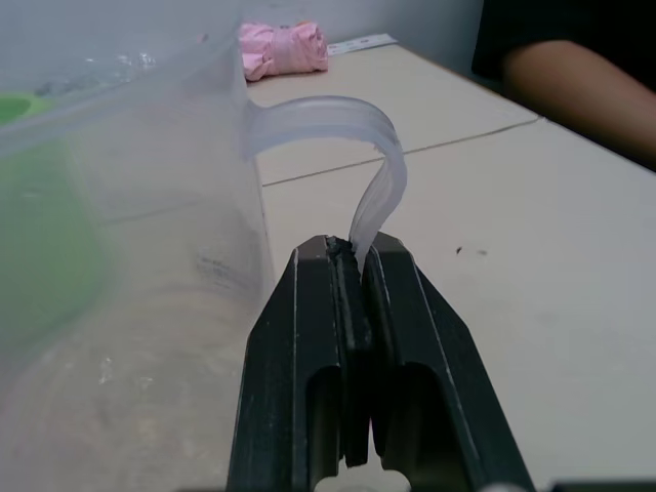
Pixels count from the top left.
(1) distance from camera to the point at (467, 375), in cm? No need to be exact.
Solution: Roughly 6 cm from the viewpoint.
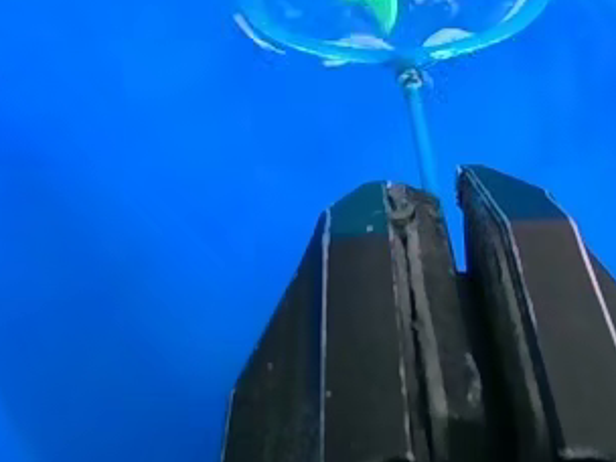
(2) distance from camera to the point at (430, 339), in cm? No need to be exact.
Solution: Roughly 7 cm from the viewpoint.
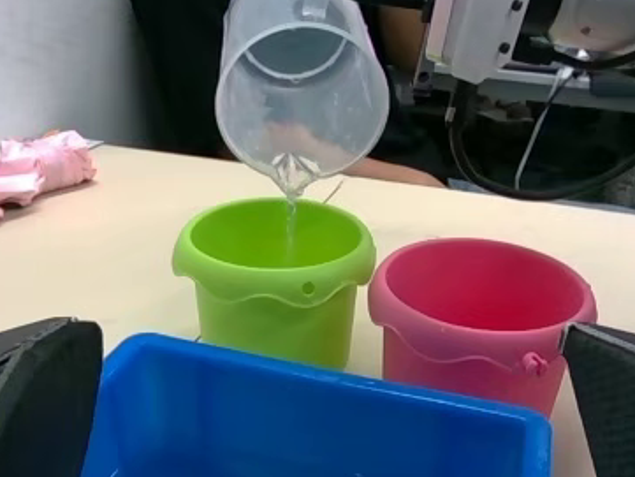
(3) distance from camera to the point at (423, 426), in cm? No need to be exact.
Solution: Roughly 30 cm from the viewpoint.
